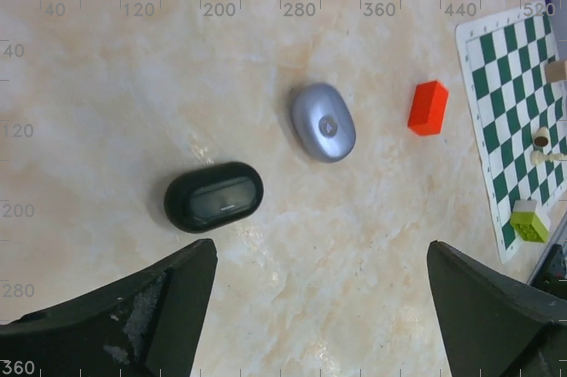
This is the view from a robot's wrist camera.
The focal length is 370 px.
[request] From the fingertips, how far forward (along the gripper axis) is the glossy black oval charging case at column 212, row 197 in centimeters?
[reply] roughly 6.9 centimeters
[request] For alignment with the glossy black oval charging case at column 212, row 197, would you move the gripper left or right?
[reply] left
